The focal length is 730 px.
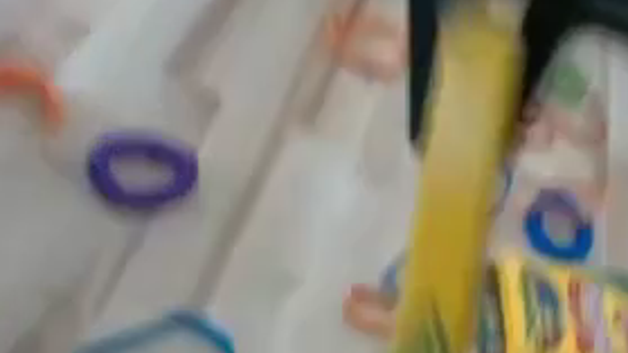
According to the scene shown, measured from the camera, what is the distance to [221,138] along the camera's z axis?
0.45 metres

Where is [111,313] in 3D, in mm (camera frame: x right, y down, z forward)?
(-93, 65, 352)

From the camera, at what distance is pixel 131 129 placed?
43.3 cm

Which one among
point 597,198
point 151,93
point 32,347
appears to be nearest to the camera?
point 32,347

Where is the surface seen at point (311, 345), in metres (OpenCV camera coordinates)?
(-0.001, 0.085, 0.364)

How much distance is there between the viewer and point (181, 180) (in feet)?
1.35

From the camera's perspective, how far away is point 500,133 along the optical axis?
0.376ft

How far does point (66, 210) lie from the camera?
386 millimetres

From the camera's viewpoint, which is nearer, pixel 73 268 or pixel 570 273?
pixel 73 268

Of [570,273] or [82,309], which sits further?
[570,273]

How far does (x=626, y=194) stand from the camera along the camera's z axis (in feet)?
1.67

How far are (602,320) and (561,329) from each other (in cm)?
3.2

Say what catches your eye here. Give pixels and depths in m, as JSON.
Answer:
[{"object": "box", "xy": [449, 189], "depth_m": 0.111}]

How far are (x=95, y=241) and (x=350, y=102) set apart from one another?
19.6 cm

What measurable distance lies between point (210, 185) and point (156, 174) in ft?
0.10

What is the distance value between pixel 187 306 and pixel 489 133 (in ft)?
0.90

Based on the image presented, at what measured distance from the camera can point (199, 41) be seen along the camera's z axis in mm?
500

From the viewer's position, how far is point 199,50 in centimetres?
49.3
